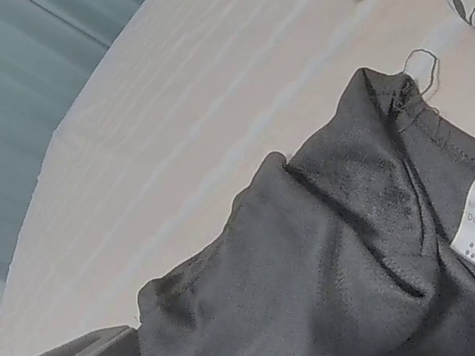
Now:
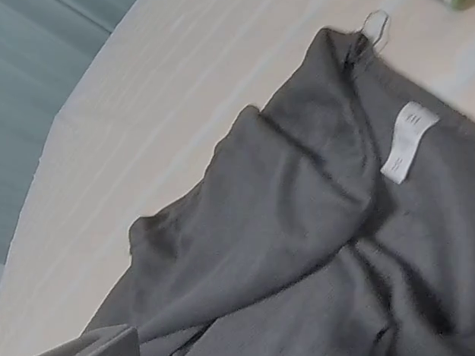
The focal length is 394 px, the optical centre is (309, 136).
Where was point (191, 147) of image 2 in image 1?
[203, 192]
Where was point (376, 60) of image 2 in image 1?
[427, 112]
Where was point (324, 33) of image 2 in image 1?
[362, 74]
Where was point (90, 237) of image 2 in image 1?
[93, 279]
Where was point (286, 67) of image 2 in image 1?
[313, 110]
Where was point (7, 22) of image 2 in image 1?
[4, 36]
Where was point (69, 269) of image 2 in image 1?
[72, 311]
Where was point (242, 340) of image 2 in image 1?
out of view
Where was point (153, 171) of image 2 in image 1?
[160, 215]
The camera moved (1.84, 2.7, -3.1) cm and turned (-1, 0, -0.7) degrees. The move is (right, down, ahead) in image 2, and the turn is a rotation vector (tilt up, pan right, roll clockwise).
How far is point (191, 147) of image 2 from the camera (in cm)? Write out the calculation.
Same point in image 1: (203, 192)
Lens distortion: small
With the camera's turn undone = (203, 192) rotated by (1, 0, 0.7) degrees = (203, 184)
Parallax in y = 184 - 147 = 37 px
Pixels from centre = 184 - 136 = 48 px
Depth = (focal length * move down - pixels from centre * move ahead) / parallax = (394 * 2.7 - 48 * (-3.1)) / 37 = (1063.8 - (-148.8)) / 37 = 1212.6 / 37 = 32.8 cm
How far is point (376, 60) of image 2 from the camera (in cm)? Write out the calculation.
Same point in image 1: (427, 112)
Lens distortion: small
With the camera's turn undone = (427, 112) rotated by (1, 0, 0.7) degrees = (427, 107)
Parallax in x = 427 - 376 = 51 px
Pixels from centre = 427 - 309 = 118 px
Depth = (focal length * move right - pixels from centre * move ahead) / parallax = (394 * 1.84 - 118 * (-3.1)) / 51 = (724.96 - (-365.8)) / 51 = 1090.76 / 51 = 21.4 cm
